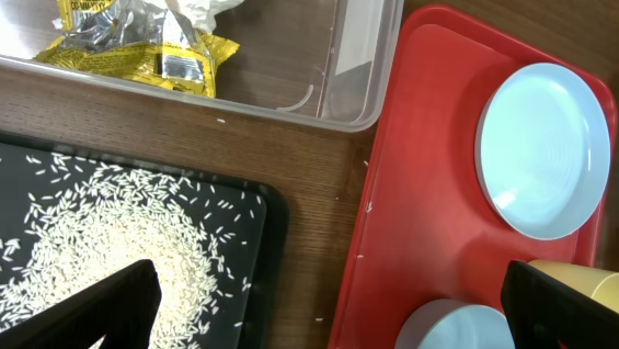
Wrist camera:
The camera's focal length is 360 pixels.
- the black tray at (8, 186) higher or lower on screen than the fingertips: higher
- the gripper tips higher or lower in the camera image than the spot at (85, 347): higher
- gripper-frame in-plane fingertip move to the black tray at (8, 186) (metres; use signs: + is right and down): [-0.22, 0.05]
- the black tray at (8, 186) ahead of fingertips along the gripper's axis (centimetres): 13
